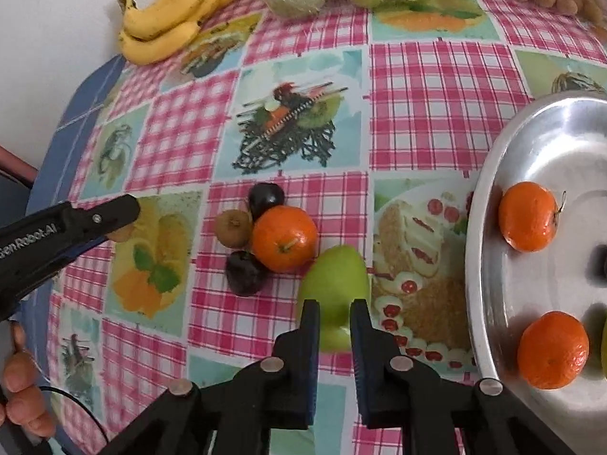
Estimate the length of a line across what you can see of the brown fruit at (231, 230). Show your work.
Actual size: about 2.5 cm
Edge pixels: (227, 247), (237, 209)
Apparent size = sqrt((237 - 227)^2 + (247 - 209)^2) = 39 px
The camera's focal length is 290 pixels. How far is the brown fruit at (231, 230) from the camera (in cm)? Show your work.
Depth = focal length * actual size / apparent size = 290 * 2.5 / 39 = 18.6 cm
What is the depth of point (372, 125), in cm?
19.3
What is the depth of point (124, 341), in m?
0.20
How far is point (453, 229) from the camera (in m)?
0.16
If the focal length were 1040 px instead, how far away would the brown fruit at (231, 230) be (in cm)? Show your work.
Depth = focal length * actual size / apparent size = 1040 * 2.5 / 39 = 66.7 cm
